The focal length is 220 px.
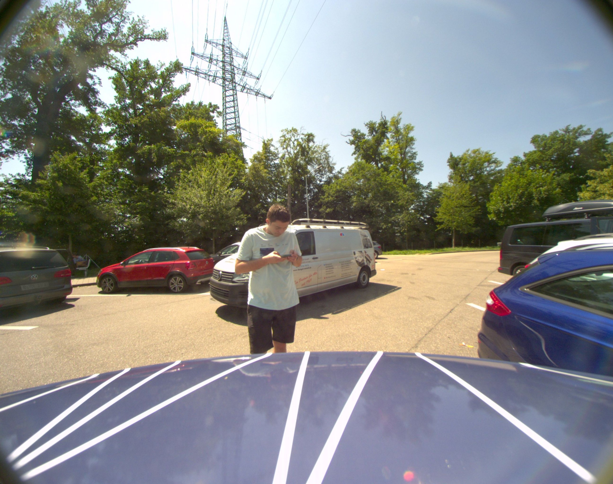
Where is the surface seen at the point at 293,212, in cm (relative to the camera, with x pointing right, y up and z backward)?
(-177, 408, -2714)

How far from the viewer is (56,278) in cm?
561

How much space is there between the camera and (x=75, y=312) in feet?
18.6

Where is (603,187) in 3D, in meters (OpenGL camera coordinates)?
(18.95, 3.62, -13.80)

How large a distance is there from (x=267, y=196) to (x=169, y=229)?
10820 mm

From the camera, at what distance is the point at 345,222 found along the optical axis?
27.4 meters

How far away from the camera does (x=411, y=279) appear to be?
28.8 ft

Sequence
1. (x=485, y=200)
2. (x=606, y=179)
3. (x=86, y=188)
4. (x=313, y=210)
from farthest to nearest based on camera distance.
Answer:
(x=485, y=200) → (x=313, y=210) → (x=606, y=179) → (x=86, y=188)

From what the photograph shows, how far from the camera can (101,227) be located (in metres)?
13.3

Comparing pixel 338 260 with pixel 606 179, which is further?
pixel 606 179

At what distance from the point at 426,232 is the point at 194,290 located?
3562 cm

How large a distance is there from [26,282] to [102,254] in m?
17.2

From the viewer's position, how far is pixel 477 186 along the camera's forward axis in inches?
1382

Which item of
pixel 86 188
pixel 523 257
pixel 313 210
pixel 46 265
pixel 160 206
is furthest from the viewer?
pixel 313 210

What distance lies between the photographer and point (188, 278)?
22.3 ft

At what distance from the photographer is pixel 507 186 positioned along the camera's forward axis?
2548 centimetres

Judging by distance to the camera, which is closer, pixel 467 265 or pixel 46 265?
pixel 46 265

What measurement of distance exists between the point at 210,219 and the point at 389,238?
24.0 meters

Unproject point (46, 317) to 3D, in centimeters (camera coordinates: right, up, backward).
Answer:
(-643, -181, -531)

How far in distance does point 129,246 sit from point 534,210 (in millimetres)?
41008

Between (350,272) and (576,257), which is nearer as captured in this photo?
(576,257)

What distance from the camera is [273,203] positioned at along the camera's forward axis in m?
24.6

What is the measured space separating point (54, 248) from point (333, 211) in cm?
2461
